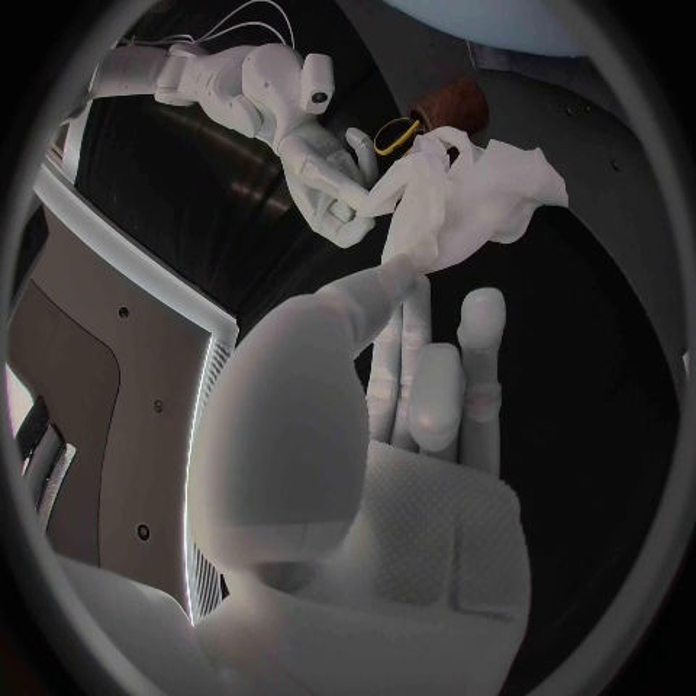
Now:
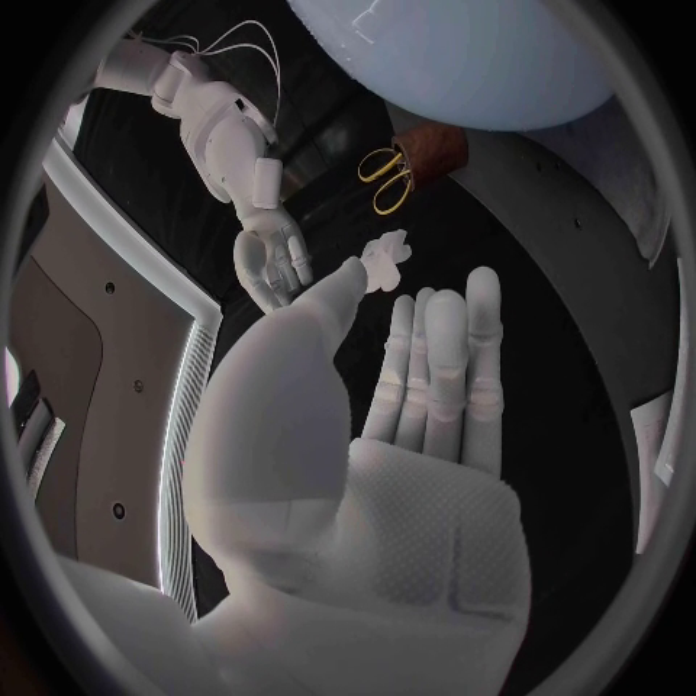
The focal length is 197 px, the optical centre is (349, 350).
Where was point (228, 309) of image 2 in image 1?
[244, 321]
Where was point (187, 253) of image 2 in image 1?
[198, 270]
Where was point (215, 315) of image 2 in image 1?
[231, 328]
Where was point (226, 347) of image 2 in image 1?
hidden
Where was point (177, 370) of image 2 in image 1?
[196, 388]
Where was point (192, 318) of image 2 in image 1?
[208, 334]
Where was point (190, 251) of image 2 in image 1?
[201, 268]
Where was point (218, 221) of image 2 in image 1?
[227, 233]
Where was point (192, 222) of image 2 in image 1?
[200, 238]
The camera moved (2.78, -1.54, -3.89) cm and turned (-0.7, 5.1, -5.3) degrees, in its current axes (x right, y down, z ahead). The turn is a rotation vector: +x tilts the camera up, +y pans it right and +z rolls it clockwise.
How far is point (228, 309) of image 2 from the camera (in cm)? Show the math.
In image 1: (244, 321)
Lens distortion: too large to triangulate
Estimated depth ~ 122.9 cm
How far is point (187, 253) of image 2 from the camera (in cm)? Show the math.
In image 1: (198, 270)
Lens distortion: too large to triangulate
Estimated depth ~ 96.3 cm
